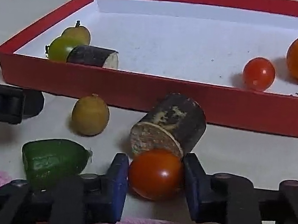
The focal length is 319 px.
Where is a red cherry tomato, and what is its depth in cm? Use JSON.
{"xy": [157, 173], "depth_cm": 13.8}
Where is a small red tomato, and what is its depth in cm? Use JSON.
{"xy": [259, 73], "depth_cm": 23.2}
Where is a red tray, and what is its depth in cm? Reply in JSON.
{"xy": [286, 110], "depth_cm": 18.4}
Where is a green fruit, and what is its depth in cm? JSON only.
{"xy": [55, 158], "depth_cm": 16.1}
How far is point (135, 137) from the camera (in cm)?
17.7
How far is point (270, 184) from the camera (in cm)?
16.5
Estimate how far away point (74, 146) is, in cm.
17.3
